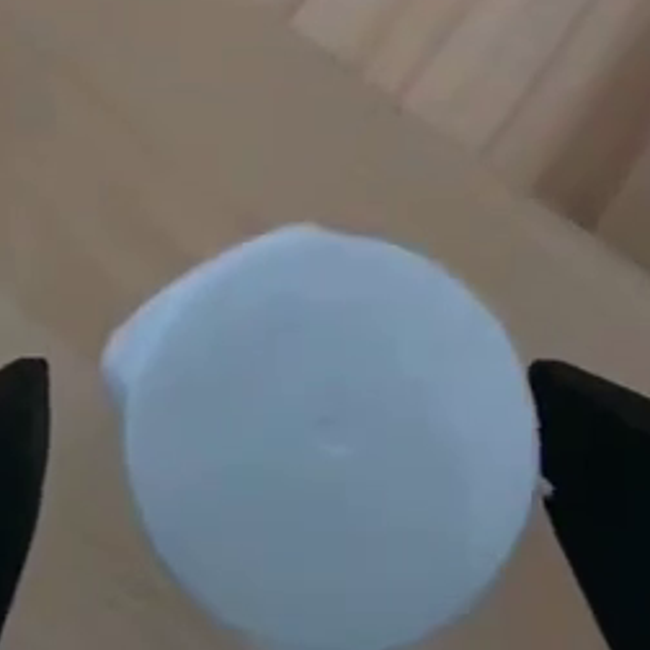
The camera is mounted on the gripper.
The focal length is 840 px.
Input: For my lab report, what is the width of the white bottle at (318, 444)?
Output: To grasp the white bottle at (318, 444), the gripper must open about 1.7 inches.
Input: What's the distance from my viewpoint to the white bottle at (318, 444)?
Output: As far as I can tell, the white bottle at (318, 444) is 3.4 inches from the camera.
